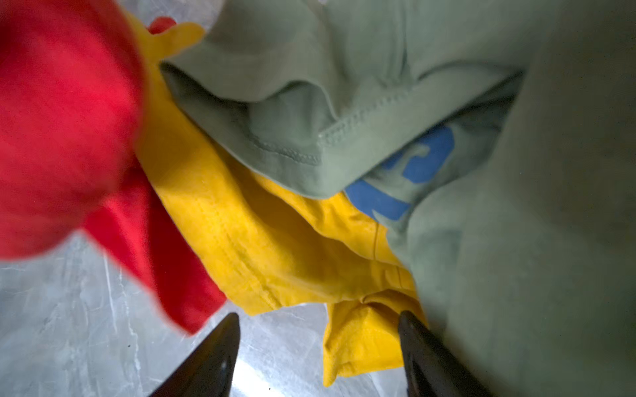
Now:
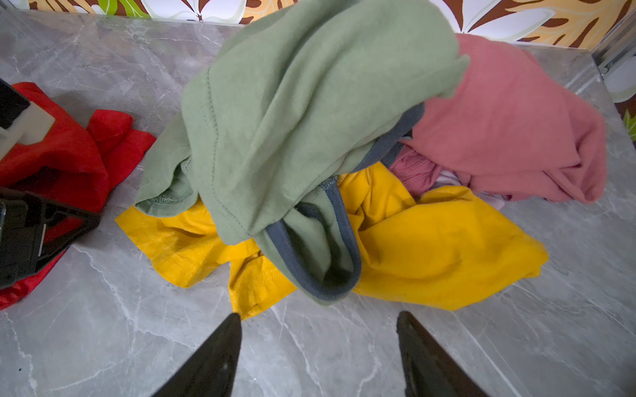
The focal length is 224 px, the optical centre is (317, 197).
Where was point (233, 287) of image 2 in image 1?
[329, 346]
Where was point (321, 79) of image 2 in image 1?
out of view
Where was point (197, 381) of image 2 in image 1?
on the gripper
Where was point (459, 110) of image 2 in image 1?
out of view
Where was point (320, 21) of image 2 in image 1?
out of view
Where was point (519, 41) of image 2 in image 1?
out of view
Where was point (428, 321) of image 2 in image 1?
out of view
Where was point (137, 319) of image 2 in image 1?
hidden
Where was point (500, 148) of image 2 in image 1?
out of view
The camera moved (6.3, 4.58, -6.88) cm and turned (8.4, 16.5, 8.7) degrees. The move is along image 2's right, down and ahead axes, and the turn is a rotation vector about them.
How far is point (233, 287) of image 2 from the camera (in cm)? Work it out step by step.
In image 1: (329, 346)
Lens distortion: small, but non-square pixels can throw off triangulation
Depth ~ 21.1 cm
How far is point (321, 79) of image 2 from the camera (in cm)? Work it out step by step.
In image 1: out of view, so can't triangulate
Depth ~ 13.2 cm
